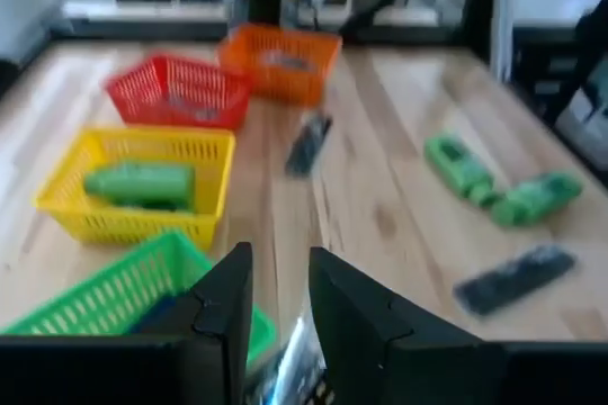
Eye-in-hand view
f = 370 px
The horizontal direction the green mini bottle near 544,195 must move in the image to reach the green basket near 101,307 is left.
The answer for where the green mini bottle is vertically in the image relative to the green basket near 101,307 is up.
